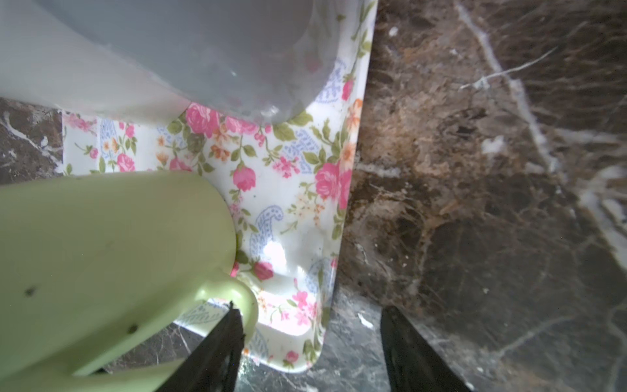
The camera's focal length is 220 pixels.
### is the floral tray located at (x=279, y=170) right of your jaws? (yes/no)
no

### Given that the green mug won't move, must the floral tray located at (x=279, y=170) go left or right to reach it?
left

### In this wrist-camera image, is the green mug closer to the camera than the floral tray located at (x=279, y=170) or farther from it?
closer

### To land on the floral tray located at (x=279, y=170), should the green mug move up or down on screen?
up

